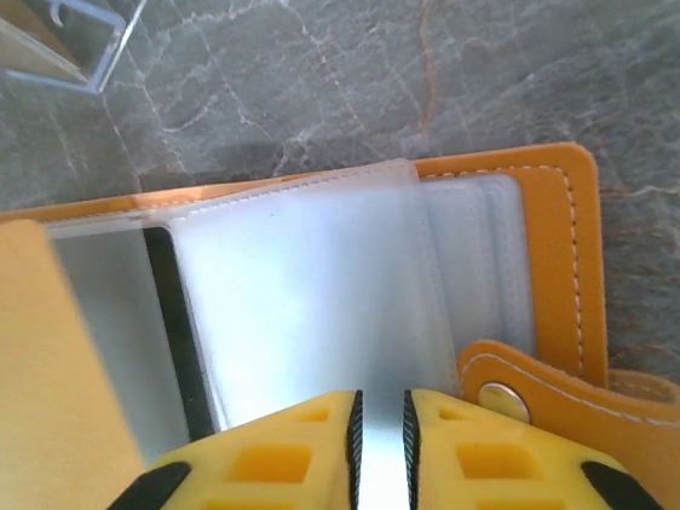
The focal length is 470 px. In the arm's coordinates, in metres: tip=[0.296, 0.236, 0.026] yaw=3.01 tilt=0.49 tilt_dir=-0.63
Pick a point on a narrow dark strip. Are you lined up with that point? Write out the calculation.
Narrow dark strip: at (173, 334)
Going straight down, the gripper lands at: (384, 410)
Gap right in the picture ≈ -0.054 m
Gap up in the picture ≈ 0.006 m
Picture right, in the arm's axes = (cos(yaw), sin(yaw)) = (cos(3.01), sin(3.01)) = (-0.991, 0.131)
Picture up, in the arm's axes = (-sin(yaw), cos(yaw)) = (-0.131, -0.991)
Move = gap right * picture right + gap up * picture up = -0.054 * (-0.991, 0.131) + 0.006 * (-0.131, -0.991) = (0.053, -0.013) m
Target = tip + move = (0.296, 0.236) + (0.053, -0.013) = (0.349, 0.223) m
Length of the move = sqrt(0.053^2 + (-0.013)^2) = 0.055 m
Lined up (within 0.02 m)? 0.055 >= 0.02, so no
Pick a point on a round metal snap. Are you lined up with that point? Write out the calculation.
Round metal snap: at (510, 400)
Going straight down, the gripper lands at: (384, 410)
Gap right in the picture ≈ 0.024 m
Gap up in the picture ≈ 0.011 m
Picture right, in the arm's axes = (cos(yaw), sin(yaw)) = (cos(3.01), sin(3.01)) = (-0.991, 0.131)
Picture up, in the arm's axes = (-sin(yaw), cos(yaw)) = (-0.131, -0.991)
Move = gap right * picture right + gap up * picture up = 0.024 * (-0.991, 0.131) + 0.011 * (-0.131, -0.991) = (-0.025, -0.008) m
Target = tip + move = (0.296, 0.236) + (-0.025, -0.008) = (0.271, 0.228) m
Length of the move = sqrt((-0.025)^2 + (-0.008)^2) = 0.026 m
Lined up (within 0.02 m)? 0.026 >= 0.02, so no
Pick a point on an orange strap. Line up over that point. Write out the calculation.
Orange strap: at (595, 412)
Going straight down, the gripper lands at: (384, 410)
Gap right in the picture ≈ 0.036 m
Gap up in the picture ≈ 0.014 m
Picture right, in the arm's axes = (cos(yaw), sin(yaw)) = (cos(3.01), sin(3.01)) = (-0.991, 0.131)
Picture up, in the arm's axes = (-sin(yaw), cos(yaw)) = (-0.131, -0.991)
Move = gap right * picture right + gap up * picture up = 0.036 * (-0.991, 0.131) + 0.014 * (-0.131, -0.991) = (-0.038, -0.009) m
Target = tip + move = (0.296, 0.236) + (-0.038, -0.009) = (0.258, 0.227) m
Length of the move = sqrt((-0.038)^2 + (-0.009)^2) = 0.039 m
Lined up before the move (within 0.02 m)? 0.039 >= 0.02, so no
